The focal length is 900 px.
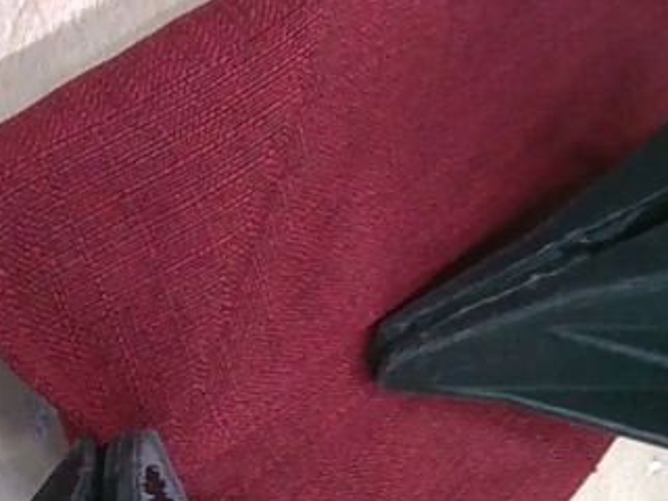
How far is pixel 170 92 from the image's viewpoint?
5.97 inches

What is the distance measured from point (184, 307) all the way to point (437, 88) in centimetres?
7.6

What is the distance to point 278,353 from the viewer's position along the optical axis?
183 mm

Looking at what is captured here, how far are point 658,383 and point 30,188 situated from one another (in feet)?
0.467

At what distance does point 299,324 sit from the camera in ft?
0.610

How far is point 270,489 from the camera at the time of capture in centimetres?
18.9

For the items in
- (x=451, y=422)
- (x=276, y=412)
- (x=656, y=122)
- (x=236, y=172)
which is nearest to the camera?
(x=236, y=172)

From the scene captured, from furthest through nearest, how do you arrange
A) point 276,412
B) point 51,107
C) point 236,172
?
point 276,412
point 236,172
point 51,107

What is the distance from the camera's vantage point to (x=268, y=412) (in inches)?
7.25

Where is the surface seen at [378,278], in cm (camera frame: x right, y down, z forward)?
(0.9, 0.6, 19.8)

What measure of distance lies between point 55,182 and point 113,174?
10 mm

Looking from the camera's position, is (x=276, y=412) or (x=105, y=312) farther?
(x=276, y=412)

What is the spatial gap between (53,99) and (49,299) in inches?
1.30

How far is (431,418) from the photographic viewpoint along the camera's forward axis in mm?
219

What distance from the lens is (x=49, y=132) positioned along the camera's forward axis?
139 millimetres

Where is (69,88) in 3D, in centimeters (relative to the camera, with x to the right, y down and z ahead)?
(-4.4, -2.7, 14.5)

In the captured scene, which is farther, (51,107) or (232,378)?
(232,378)

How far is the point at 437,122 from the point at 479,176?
19mm

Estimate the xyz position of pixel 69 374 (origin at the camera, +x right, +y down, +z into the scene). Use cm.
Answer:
(-4.5, 2.1, 14.7)

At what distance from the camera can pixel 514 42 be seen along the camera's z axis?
0.701 ft

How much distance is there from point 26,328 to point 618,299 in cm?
11.4

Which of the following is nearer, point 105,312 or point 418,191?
point 105,312

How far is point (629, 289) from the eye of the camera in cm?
18.3
